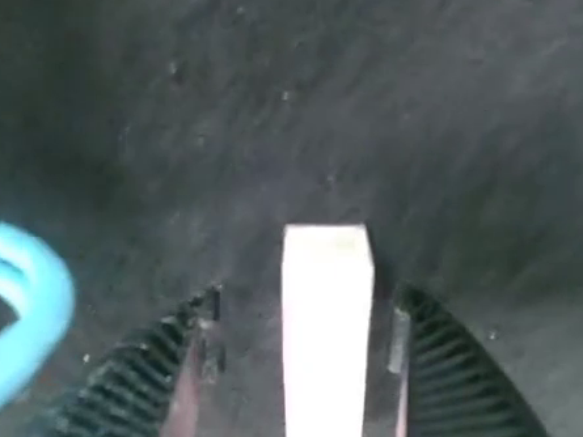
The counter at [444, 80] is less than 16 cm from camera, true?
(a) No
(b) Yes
b
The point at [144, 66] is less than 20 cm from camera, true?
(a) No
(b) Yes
b
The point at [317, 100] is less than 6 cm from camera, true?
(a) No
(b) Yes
a
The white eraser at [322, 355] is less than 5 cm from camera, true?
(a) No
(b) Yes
a
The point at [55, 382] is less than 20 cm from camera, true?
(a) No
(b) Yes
b
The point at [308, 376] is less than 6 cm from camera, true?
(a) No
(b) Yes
a
